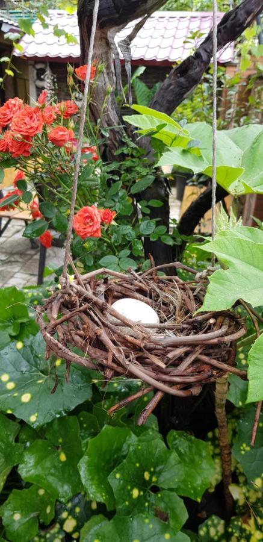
Estimate the hanging planter's real width, not how big it looks in the image.
228 mm.
Estimate the red rose flower located at <87, 222>'s real width, not how big it looks in the image.
49 mm.
Estimate the white egg's real width, not how big it looks in the image.
47 mm.
The hanging planter or the white egg: which one is nearer the camera?
The hanging planter.
